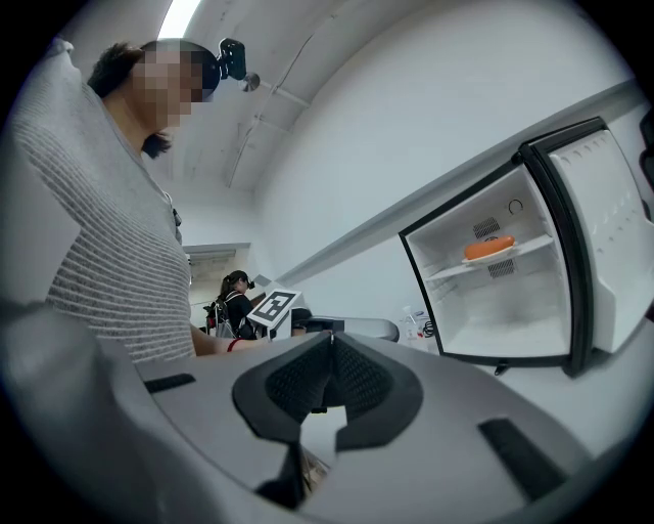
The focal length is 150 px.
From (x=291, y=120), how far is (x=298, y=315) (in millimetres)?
2282

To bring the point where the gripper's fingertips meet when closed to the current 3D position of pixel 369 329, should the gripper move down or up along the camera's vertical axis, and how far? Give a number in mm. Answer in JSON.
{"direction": "down", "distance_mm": 23}

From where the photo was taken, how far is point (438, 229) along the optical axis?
1.561 feet

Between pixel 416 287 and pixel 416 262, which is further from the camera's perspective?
pixel 416 287

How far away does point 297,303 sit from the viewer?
0.658ft

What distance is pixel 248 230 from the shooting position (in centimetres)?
238.7

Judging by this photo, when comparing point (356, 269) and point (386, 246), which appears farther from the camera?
point (356, 269)

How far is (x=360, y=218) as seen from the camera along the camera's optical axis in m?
1.117

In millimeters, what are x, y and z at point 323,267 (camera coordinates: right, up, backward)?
(-60, -101, -1709)

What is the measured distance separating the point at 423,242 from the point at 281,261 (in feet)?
6.215

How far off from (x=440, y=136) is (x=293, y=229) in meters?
1.612

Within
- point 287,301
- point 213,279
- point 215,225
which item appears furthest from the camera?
point 213,279

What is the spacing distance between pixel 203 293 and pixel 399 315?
16.476 ft

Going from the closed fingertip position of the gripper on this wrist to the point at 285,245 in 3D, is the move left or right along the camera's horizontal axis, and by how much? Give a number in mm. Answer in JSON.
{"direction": "left", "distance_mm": 560}

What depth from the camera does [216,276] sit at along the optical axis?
4093 mm

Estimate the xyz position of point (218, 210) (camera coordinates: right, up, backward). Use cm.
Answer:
(-176.8, 77.1, -210.2)

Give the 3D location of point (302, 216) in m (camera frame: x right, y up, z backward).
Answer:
(-0.281, 0.458, -1.633)

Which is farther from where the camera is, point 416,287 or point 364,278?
point 364,278

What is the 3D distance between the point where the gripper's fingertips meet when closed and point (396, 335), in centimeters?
10.2

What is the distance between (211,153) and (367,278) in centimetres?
274.1

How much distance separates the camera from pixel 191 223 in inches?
70.42

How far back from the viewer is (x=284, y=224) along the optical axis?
6.337ft

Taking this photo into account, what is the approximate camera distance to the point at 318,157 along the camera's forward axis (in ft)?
4.430

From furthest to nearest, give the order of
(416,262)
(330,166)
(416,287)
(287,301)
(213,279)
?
(213,279) → (330,166) → (416,287) → (416,262) → (287,301)

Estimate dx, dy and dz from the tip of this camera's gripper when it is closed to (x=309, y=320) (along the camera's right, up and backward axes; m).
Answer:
(-0.017, -0.022, -0.070)

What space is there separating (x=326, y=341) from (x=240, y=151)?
255.3 cm

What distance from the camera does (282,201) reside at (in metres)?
1.912
